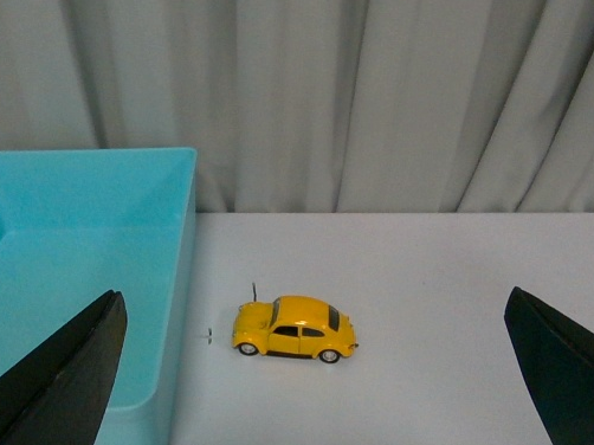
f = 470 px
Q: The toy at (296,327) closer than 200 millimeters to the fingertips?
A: No
